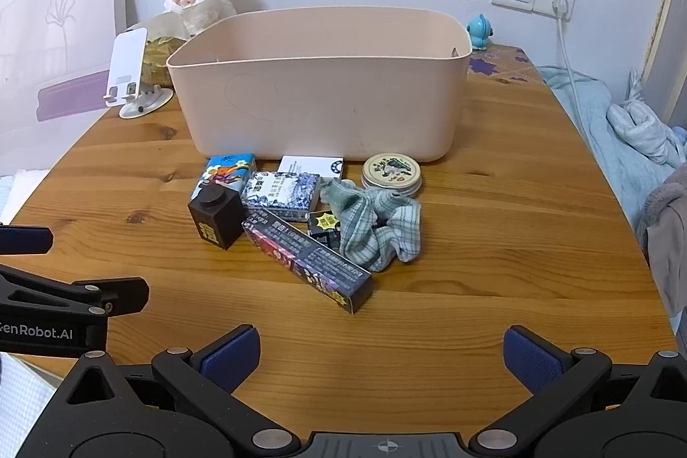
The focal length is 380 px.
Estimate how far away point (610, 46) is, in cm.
65.8
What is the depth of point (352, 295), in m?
0.246
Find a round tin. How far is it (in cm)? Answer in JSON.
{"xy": [392, 173], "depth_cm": 33.4}
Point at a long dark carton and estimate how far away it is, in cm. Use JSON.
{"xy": [309, 260], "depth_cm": 26.1}
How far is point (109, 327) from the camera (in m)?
0.238
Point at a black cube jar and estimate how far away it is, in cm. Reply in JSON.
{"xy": [216, 216], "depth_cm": 27.1}
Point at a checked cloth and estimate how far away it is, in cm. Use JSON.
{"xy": [378, 221], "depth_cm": 28.6}
